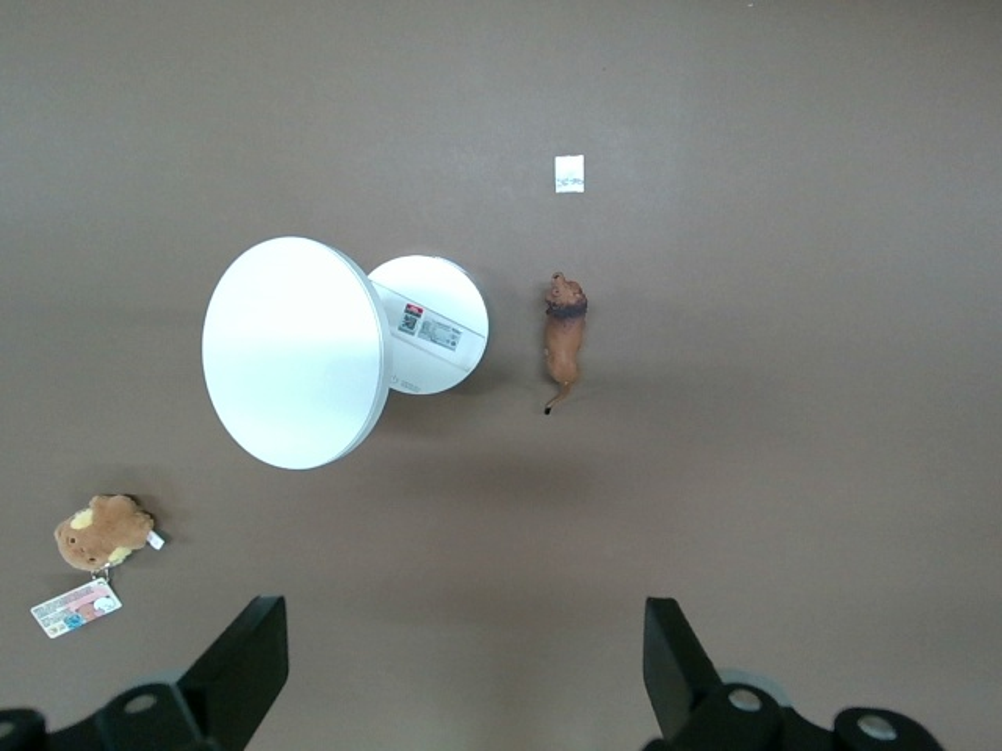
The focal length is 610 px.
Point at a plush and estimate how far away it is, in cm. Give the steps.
Pixel: (102, 532)
Edge pixels: (84, 508), (124, 558)
Apparent size = √((124 − 84)² + (558 − 508)²) = 64 px
Physical size ≈ 5.9 cm
Distance from the camera = focal length × physical size ÷ apparent size = 610 × 5.9 ÷ 64 = 56.2 cm
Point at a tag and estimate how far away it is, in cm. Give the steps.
Pixel: (91, 601)
Edge pixels: (40, 624), (112, 591)
Apparent size = √((112 − 40)² + (624 − 591)²) = 79 px
Physical size ≈ 8.0 cm
Distance from the camera = focal length × physical size ÷ apparent size = 610 × 8.0 ÷ 79 = 61.8 cm
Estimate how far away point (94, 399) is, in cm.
56.0
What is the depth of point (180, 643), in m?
0.61
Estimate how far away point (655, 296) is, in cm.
53.5
